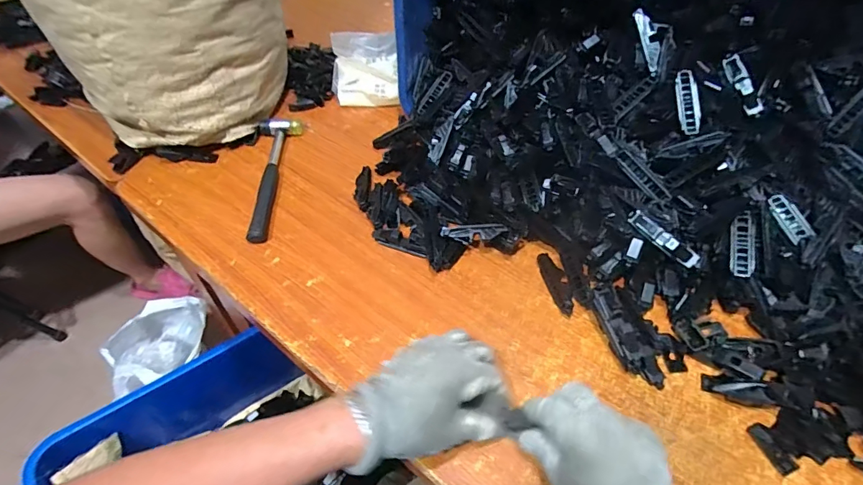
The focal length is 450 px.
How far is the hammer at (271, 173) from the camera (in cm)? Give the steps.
Opposite edges: (278, 118), (264, 242)
Real span across the view: about 17.0 cm
Span in the image = sqrt((278 - 264)^2 + (242 - 118)^2) = 125 px
Depth = focal length * real span / span in the image = 450 * 17.0 / 125 = 61.2 cm
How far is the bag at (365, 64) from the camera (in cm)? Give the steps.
Opposite edges: (365, 32), (365, 107)
Real span across the view: about 11.9 cm
Span in the image = 107 - 32 = 75 px
Depth = focal length * real span / span in the image = 450 * 11.9 / 75 = 71.4 cm
